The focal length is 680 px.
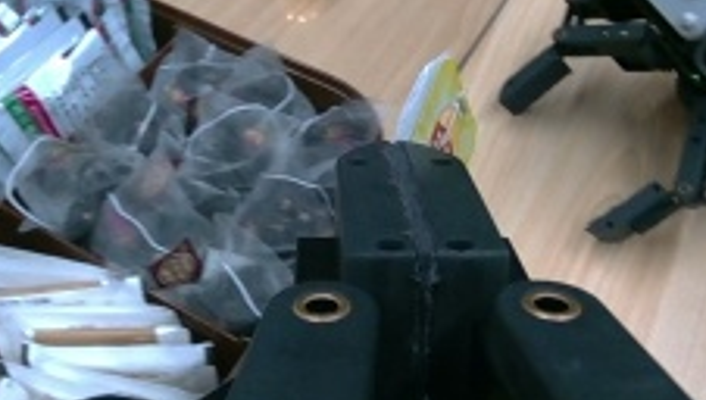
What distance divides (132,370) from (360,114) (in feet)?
0.460

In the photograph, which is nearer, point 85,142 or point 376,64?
point 85,142

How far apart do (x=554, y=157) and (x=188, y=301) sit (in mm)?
221

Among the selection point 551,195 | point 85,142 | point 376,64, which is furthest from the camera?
point 376,64

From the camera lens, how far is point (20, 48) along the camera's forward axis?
312mm

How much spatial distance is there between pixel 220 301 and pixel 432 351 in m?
0.171

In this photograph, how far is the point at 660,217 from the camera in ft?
1.053

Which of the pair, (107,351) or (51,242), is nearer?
(107,351)

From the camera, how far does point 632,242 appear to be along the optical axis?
346 mm

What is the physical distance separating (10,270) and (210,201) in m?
0.079

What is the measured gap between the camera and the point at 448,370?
0.090 meters

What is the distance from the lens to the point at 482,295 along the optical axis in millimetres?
88

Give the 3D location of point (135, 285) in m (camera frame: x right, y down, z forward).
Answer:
(-0.081, 0.032, 0.250)

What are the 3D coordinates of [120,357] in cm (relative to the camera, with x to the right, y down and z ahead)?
(-8.3, 5.6, 23.8)

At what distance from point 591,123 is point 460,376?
333mm

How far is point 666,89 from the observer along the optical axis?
0.413 metres

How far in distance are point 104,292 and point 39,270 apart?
28 mm

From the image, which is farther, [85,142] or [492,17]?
[492,17]

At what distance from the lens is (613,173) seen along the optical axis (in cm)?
37.2

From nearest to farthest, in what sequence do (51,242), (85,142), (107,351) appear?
(107,351)
(51,242)
(85,142)

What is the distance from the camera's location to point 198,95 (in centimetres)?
30.4

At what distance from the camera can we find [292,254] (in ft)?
0.848

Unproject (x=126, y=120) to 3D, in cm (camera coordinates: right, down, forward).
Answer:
(-9.9, -3.5, 29.7)
